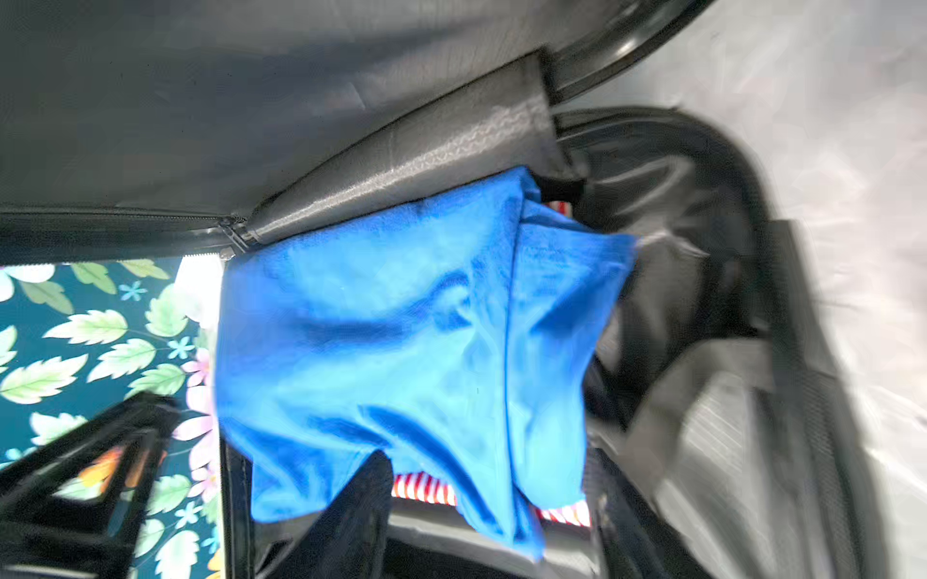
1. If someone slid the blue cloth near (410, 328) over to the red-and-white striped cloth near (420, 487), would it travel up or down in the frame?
down
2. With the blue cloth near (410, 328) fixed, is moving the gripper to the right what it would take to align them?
no
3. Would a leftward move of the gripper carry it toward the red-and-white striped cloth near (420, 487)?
yes
